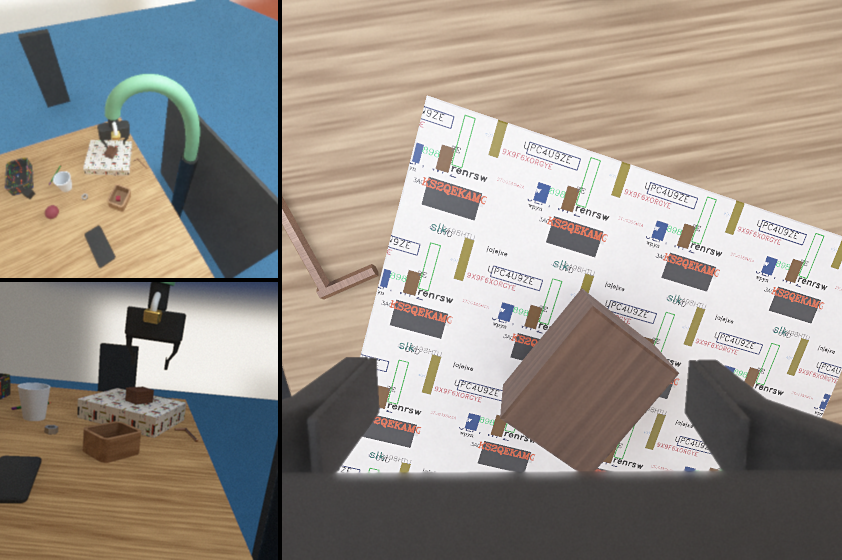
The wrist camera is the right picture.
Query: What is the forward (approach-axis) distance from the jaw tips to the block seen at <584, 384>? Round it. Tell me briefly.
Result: 6 cm from the fingertips.
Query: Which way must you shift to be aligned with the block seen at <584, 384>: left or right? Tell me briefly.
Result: Right, that's it.
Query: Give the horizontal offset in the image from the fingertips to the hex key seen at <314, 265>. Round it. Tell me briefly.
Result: Close to 11 cm left.
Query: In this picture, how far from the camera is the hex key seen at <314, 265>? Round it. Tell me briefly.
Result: Somewhere near 24 cm.
